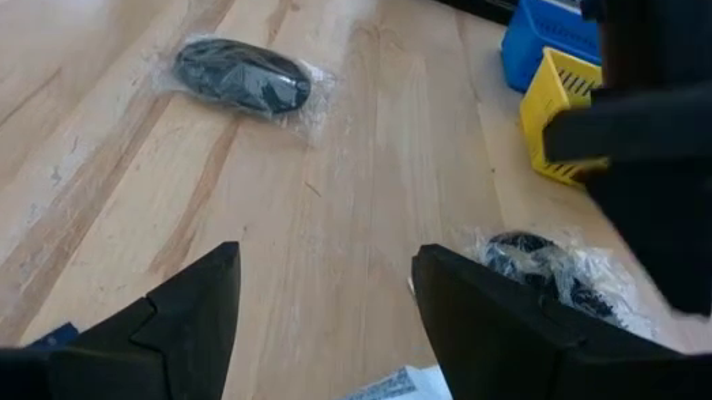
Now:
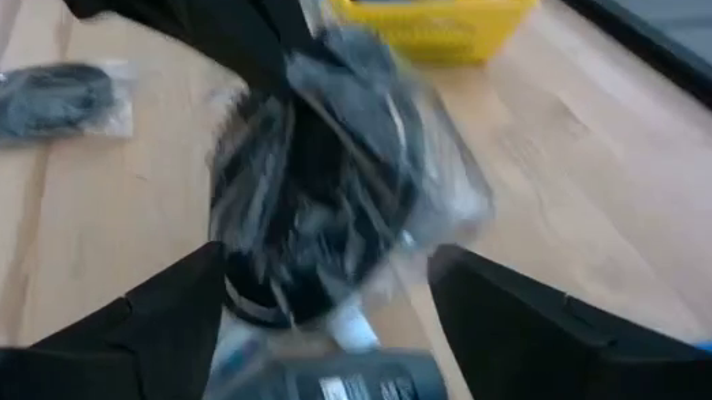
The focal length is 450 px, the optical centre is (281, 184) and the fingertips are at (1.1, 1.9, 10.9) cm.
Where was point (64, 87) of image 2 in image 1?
[274, 75]
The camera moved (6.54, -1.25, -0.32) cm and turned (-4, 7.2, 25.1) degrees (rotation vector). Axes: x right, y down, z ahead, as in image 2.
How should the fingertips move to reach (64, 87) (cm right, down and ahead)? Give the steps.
Same point in image 1: (274, 75)
Lens distortion: small
With the camera's turn undone = (274, 75) rotated by (4, -7.2, -25.1) degrees = (164, 66)
Shift in x = 164 − 64 = 100 px
Pixels from centre = 164 − 281 = -117 px
Depth = (focal length × move right − pixels from centre × move ahead) / shift = (450 × 6.54 − (-117) × (-0.32)) / 100 = (2943 − 37.44) / 100 = 2905.56 / 100 = 29.1 cm
Right of the camera = (x − centre x) × depth / focal length = (64 − 281) × 29.1 / 450 = -14.0 cm
Down from the camera = (y − centre y) × depth / focal length = (87 − 184) × 29.1 / 450 = -6.3 cm
Offset = (right, down, depth) − fingertips = (-14.0, -6.3, 29.1) − (1.1, 1.9, 10.9) = (-15.1, -8.2, 18.2) cm
Between the fingers? no
